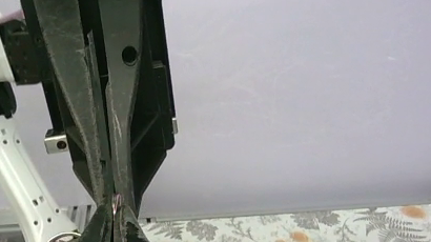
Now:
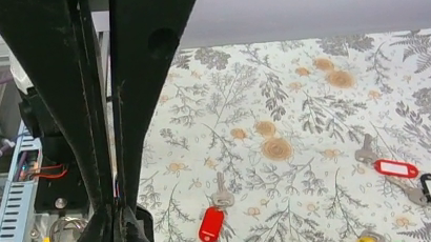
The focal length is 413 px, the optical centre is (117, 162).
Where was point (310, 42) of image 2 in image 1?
[285, 217]
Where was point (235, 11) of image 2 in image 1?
[219, 189]
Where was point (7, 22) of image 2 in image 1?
moved
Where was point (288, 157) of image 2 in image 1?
out of view
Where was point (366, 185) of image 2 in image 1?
out of view
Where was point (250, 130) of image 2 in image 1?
out of view
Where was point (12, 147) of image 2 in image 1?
out of view
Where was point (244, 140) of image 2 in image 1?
out of view
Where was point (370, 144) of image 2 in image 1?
out of view
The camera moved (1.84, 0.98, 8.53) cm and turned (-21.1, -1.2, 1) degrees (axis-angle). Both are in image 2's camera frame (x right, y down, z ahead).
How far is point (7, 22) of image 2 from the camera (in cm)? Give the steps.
Same point in image 1: it moved, so can't triangulate
Estimated depth ≈ 9.1 cm
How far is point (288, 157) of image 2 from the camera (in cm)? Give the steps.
Same point in image 1: out of view, so can't triangulate
Estimated depth ≈ 53.7 cm
